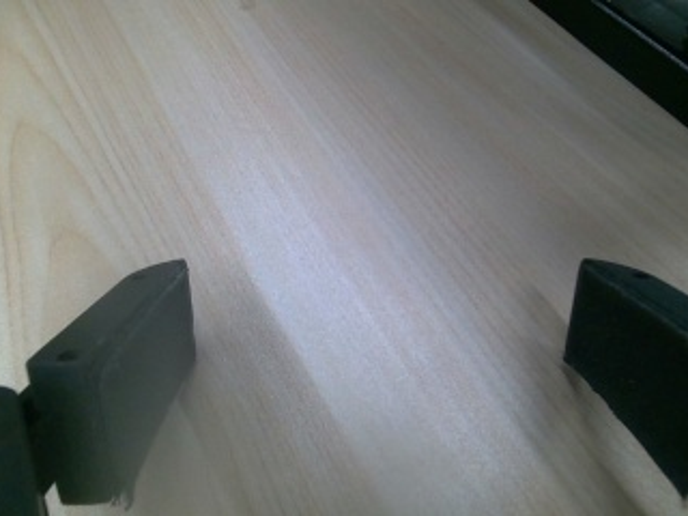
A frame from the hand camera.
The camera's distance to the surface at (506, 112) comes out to 135 mm.
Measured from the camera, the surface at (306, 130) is 132 mm away.
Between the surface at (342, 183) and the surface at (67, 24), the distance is 116 mm.
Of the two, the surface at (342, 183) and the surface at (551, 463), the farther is the surface at (342, 183).
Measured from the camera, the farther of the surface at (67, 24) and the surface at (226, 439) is the surface at (67, 24).
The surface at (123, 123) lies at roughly 134 mm from the camera.
